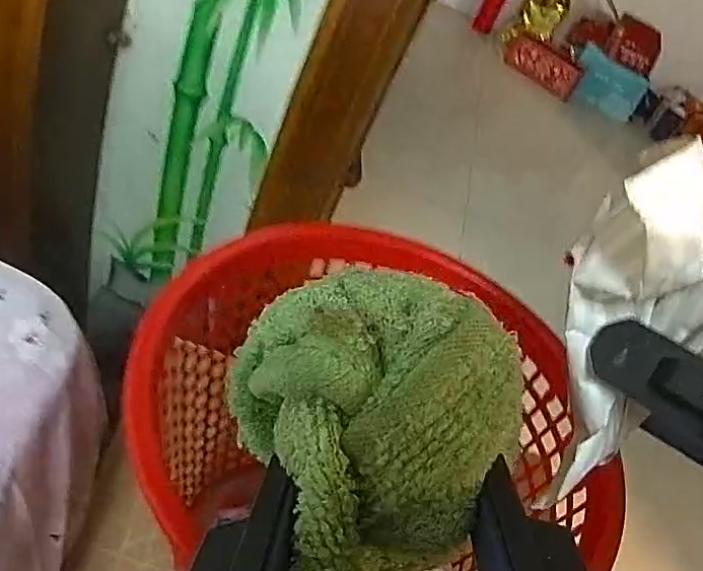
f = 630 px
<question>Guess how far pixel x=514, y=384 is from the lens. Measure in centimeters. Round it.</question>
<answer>Its depth is about 11 cm.</answer>
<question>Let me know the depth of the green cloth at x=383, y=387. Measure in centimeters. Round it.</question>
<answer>It's roughly 11 cm from the lens.</answer>
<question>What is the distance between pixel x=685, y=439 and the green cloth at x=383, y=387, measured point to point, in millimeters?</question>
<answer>82 mm</answer>
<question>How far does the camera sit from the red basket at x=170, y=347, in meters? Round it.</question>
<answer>Roughly 0.23 m from the viewpoint.</answer>
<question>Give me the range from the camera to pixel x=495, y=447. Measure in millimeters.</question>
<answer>Maybe 106 mm.</answer>
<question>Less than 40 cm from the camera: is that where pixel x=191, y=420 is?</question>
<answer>Yes</answer>
